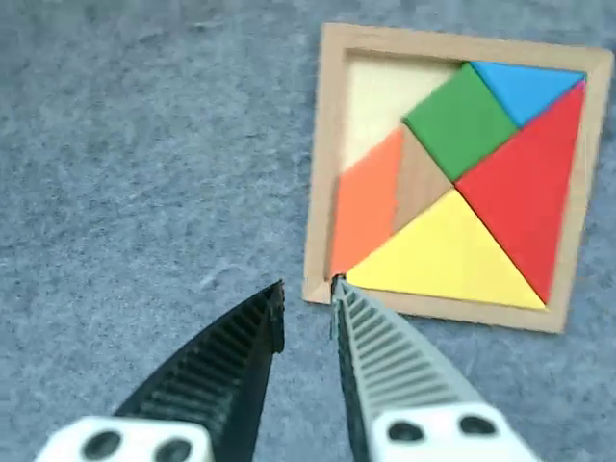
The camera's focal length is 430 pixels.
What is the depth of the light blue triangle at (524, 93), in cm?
17.8
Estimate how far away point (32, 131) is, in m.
0.203
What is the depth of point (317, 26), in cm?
19.0
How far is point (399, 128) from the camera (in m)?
0.192
